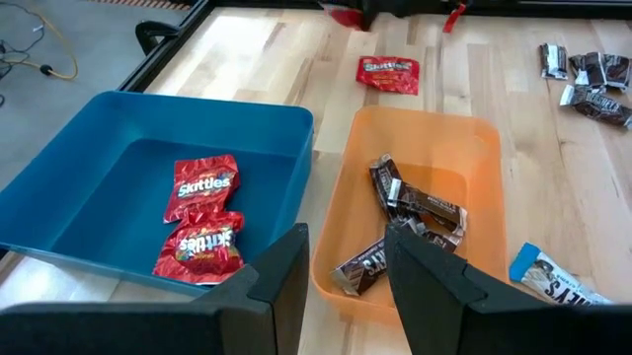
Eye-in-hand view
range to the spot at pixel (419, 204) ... 28.8 centimeters
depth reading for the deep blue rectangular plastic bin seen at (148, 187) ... 35.3 centimeters
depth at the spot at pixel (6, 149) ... 170.8 centimeters
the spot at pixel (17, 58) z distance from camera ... 226.9 centimeters
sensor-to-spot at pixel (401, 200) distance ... 29.0 centimeters
